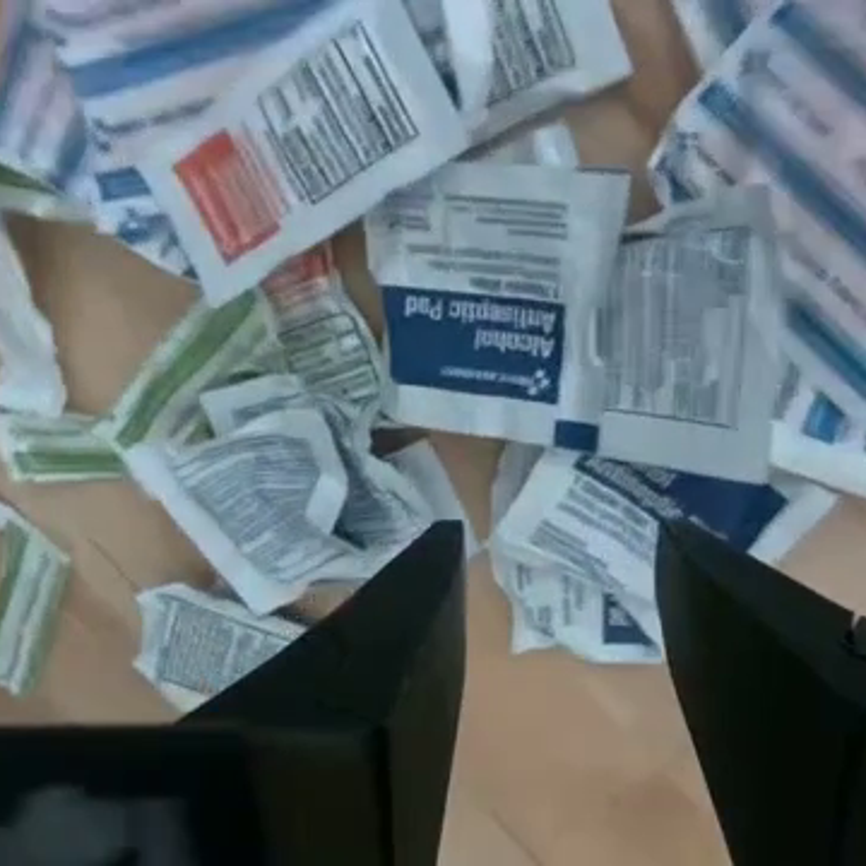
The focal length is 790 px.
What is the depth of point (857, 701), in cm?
6.1
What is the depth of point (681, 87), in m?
0.14
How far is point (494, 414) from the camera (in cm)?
16.2
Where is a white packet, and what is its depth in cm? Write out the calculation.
Pixel: (301, 152)
Edge pixels: (254, 74), (349, 222)
Size in the image = √((349 - 254)² + (222 - 74)²) = 176 px
Physical size ≈ 3.1 cm
Depth = focal length × physical size / size in the image = 790 × 3.1 / 176 = 13.9 cm
